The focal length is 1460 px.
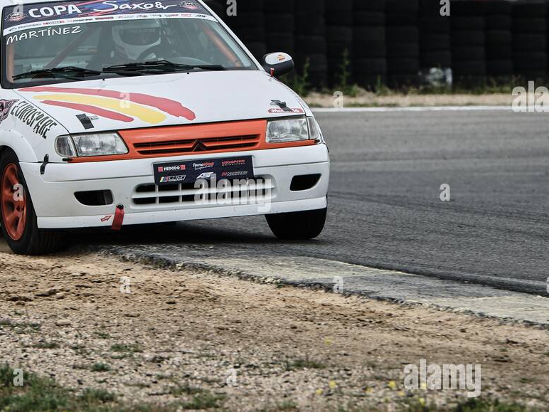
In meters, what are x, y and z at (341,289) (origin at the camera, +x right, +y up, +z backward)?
(0.34, -0.42, -7.48)

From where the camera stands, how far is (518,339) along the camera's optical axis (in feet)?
21.1

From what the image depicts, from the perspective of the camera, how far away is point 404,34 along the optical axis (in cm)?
1830

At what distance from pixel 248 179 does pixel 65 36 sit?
5.50 feet

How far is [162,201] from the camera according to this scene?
8.51 m

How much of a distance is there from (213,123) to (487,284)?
191 cm

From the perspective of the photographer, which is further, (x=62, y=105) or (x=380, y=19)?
(x=380, y=19)

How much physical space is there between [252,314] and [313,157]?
2.13 m

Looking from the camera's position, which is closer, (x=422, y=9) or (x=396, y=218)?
(x=396, y=218)

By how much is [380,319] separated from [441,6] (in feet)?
38.3

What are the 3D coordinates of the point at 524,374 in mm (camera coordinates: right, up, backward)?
(973, -656, -5725)

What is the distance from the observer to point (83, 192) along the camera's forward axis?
8380mm

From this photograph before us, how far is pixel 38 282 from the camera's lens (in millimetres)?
7825

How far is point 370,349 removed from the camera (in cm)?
617

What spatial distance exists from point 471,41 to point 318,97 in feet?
6.78

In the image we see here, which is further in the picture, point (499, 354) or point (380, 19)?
point (380, 19)

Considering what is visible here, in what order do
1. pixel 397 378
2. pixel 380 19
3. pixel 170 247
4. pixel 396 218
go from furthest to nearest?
pixel 380 19
pixel 396 218
pixel 170 247
pixel 397 378

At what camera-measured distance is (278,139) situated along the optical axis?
8745 millimetres

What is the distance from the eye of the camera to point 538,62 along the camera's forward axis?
1865 cm

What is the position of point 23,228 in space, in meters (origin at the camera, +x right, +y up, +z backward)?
(-1.50, -0.14, -8.73)

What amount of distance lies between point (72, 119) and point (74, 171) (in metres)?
0.31

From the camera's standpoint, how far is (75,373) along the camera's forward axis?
19.2ft

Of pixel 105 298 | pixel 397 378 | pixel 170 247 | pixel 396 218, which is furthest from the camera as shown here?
pixel 396 218
